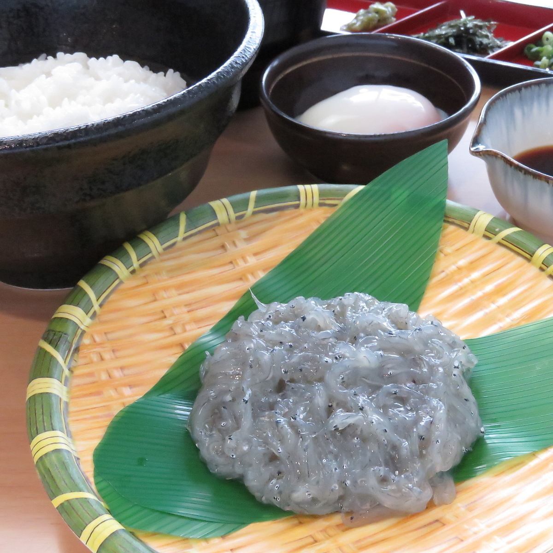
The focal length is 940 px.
Prompt: If you measured from the camera, would the brown ceramic bowl at pixel <355, 69> or the green bamboo leaf at pixel <318, 268> be closer?
Response: The green bamboo leaf.

Prompt: What's nearer the camera in this picture, the point at <488, 401> or the soft-boiled egg?
Response: The point at <488, 401>.

Prompt: How far away does the point at <44, 91> sit from the point where this was shot (cm)? A rough figure will do.
Response: Around 40 cm.

Prompt: Tell me if the point at <9, 312> is nearer to the camera than 20 cm. True or false?
Response: False.

Prompt: Estimate the distance from the camera to the point at <125, 100>. (Unit: cm) A rough figure will do.
Response: Around 40 cm.

